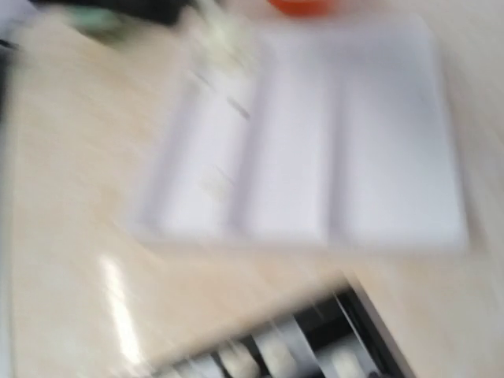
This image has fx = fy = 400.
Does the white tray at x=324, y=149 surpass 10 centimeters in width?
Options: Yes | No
Yes
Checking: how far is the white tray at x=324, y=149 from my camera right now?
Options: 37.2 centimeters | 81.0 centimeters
37.2 centimeters
